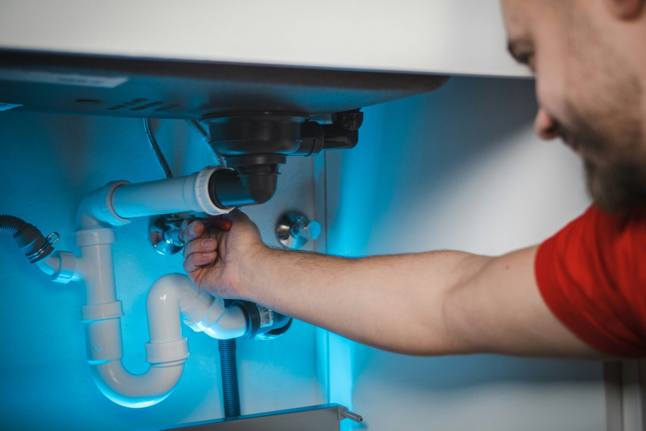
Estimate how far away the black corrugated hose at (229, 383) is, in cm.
102.5
